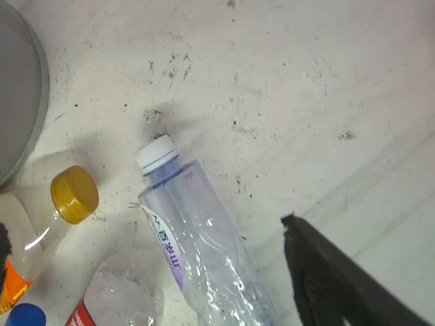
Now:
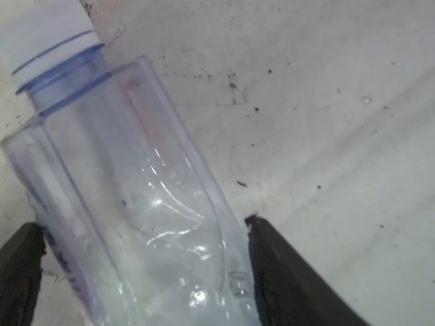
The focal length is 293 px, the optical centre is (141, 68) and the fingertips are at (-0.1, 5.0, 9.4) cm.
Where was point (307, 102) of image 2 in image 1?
[277, 195]
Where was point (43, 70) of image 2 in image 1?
[157, 166]
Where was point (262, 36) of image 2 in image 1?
[252, 158]
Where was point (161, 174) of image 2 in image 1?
[203, 221]
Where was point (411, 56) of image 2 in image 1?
[329, 176]
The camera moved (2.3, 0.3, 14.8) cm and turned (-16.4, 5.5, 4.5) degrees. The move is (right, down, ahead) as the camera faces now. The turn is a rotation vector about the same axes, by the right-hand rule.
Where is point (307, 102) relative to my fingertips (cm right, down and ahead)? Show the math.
In image 1: (277, 195)
Lens distortion: small
With the camera's turn undone = (277, 195) rotated by (16.4, -5.5, -4.5) degrees = (241, 93)
Disparity in x = 241 - 307 = -66 px
Pixels from centre = 241 - 141 = 100 px
Depth = (focal length * move right - pixels from centre * move ahead) / disparity = (293 * 2.3 - 100 * 14.8) / (-66) = (673.9 - 1480) / (-66) = -806.1 / (-66) = 12.2 cm
Right of the camera = (x - centre x) * depth / focal length = (307 - 141) * 12.2 / 293 = 6.9 cm
Down from the camera = (y - centre y) * depth / focal length = (102 - 68) * 12.2 / 293 = 1.4 cm
From the fingertips = (right, down, depth) - fingertips = (6.9, 1.4, 12.2) - (-0.1, 5.0, 9.4) = (7.0, -3.6, 2.8) cm
Would the fingertips close on that exact spot? no
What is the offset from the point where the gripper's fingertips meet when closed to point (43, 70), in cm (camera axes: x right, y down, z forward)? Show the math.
In image 1: (157, 166)
Lens distortion: small
With the camera's turn undone = (157, 166) rotated by (16.4, -5.5, -4.5) degrees = (133, 78)
Disparity in x = 133 - 43 = 90 px
Pixels from centre = 133 - 141 = -8 px
Depth = (focal length * move right - pixels from centre * move ahead) / disparity = (293 * 2.3 - (-8) * 14.8) / 90 = (673.9 - (-118.4)) / 90 = 792.3 / 90 = 8.8 cm
Right of the camera = (x - centre x) * depth / focal length = (43 - 141) * 8.8 / 293 = -2.9 cm
Down from the camera = (y - centre y) * depth / focal length = (70 - 68) * 8.8 / 293 = 0.1 cm
From the fingertips = (right, down, depth) - fingertips = (-2.9, 0.1, 8.8) - (-0.1, 5.0, 9.4) = (-2.8, -4.9, -0.6) cm
Would the fingertips close on that exact spot? no
